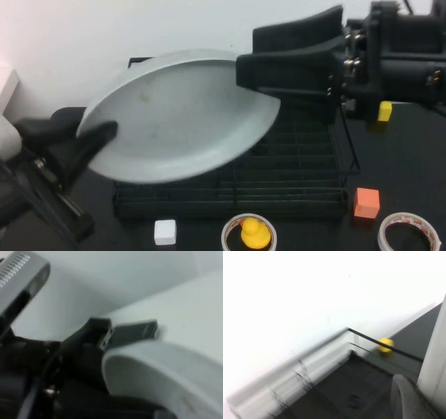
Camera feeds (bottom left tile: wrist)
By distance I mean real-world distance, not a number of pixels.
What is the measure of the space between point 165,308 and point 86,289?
0.246m

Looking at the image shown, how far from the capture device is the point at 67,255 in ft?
3.884

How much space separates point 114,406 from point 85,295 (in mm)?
1025

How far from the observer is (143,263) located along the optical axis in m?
1.262

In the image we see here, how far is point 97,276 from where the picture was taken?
1.239 metres

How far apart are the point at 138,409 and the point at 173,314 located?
0.911 meters

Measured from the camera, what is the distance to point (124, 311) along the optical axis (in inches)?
49.14

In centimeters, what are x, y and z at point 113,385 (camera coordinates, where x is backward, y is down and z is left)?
(-24.6, 3.0, -0.1)

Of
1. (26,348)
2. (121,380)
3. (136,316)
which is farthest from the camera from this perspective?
(136,316)

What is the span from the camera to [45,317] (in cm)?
123.8

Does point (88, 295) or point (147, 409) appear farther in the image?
point (88, 295)

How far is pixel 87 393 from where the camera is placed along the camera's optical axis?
0.845ft

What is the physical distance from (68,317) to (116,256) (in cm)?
23.1

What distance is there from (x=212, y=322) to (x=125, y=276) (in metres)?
0.345

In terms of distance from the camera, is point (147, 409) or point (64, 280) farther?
point (64, 280)

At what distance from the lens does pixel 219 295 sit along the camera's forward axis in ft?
3.725

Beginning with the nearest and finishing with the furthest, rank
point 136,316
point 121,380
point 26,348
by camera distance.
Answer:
point 121,380 < point 26,348 < point 136,316

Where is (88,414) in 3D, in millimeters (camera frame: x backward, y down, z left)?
(-252, 48, 14)

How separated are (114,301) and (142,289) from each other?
0.097 meters

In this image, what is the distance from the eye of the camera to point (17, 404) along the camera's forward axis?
0.266 meters

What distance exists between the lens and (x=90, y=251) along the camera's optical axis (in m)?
1.199

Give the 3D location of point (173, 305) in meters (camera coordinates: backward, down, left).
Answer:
(-1.178, -0.085, -0.177)

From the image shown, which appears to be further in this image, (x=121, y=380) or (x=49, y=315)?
(x=49, y=315)
